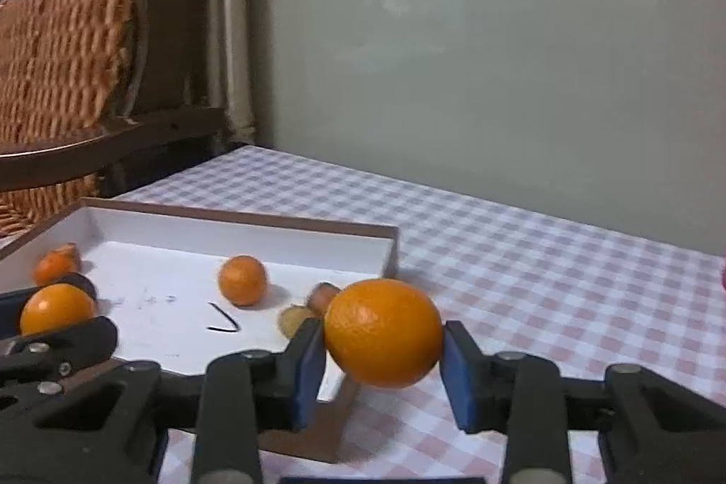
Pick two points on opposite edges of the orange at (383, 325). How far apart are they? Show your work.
True size ≈ 2.9 cm
Endpoints: (383, 278), (383, 386)
Size in the image = 386 - 278 = 108 px
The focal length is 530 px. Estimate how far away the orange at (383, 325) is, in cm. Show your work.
Distance from the camera = focal length · true size / size in the image = 530 · 2.9 / 108 = 14.2 cm
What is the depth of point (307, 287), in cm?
42.3
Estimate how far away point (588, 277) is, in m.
0.44
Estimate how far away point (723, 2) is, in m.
0.42
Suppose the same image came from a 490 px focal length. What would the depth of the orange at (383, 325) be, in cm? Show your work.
Distance from the camera = focal length · true size / size in the image = 490 · 2.9 / 108 = 13.2 cm
